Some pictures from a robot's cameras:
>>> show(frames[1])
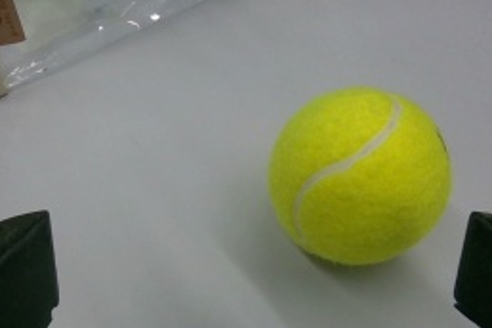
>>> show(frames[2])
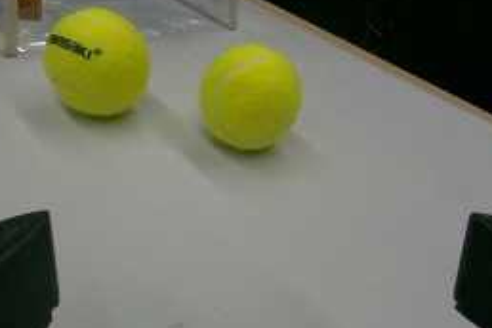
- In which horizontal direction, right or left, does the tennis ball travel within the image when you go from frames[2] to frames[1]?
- right
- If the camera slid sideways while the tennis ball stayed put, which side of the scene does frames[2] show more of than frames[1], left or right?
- right
